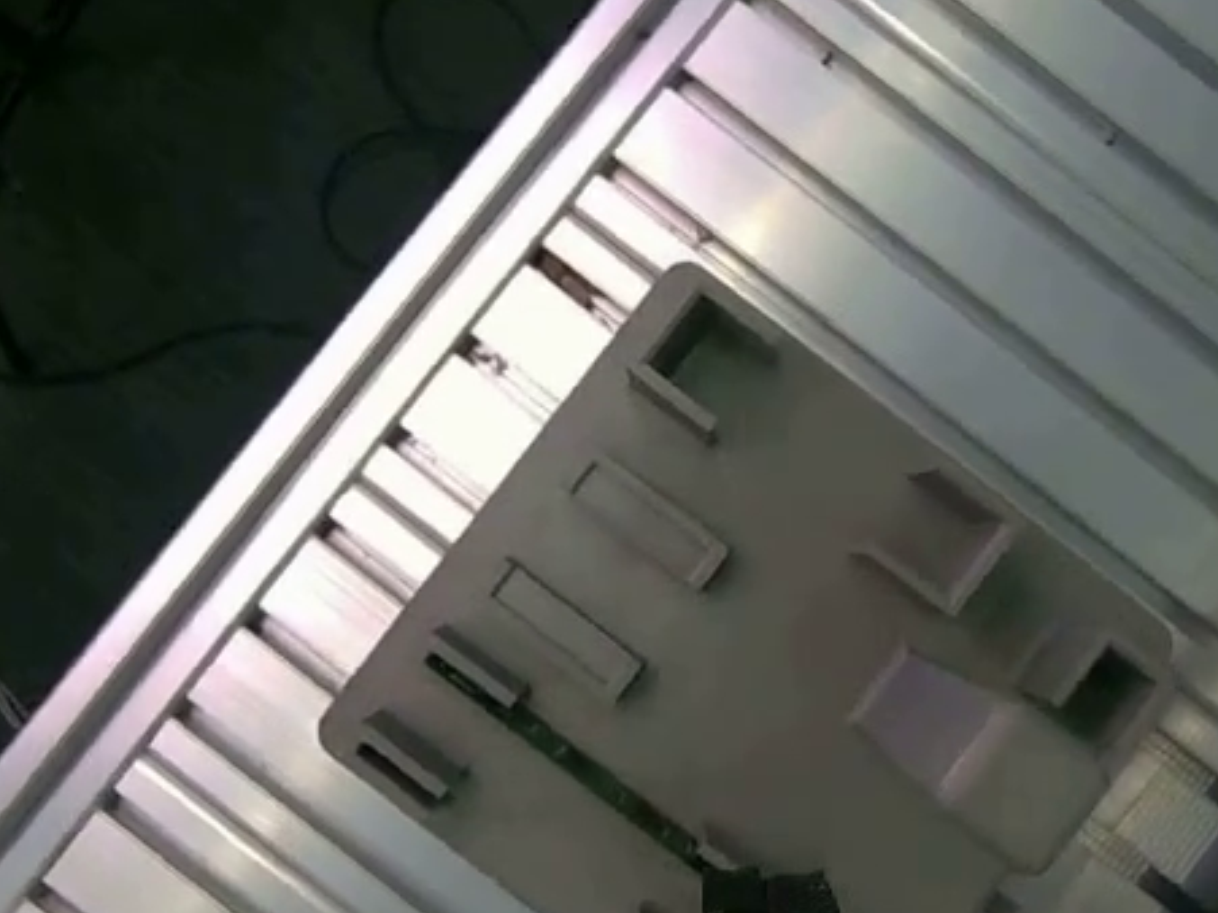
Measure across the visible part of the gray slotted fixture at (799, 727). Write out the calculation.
Actual size ≈ 21.5 cm
Edge pixels: (496, 494), (997, 880)
Apparent size = √((997 − 496)² + (880 − 494)²) = 632 px
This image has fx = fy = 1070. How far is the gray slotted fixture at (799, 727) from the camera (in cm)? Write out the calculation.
Distance = focal length × actual size ÷ apparent size = 1070 × 21.5 ÷ 632 = 36.4 cm
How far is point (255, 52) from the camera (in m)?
1.185
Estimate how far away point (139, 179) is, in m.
1.180
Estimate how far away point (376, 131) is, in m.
1.189
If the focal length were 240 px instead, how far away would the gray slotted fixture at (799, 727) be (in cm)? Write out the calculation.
Distance = focal length × actual size ÷ apparent size = 240 × 21.5 ÷ 632 = 8.2 cm
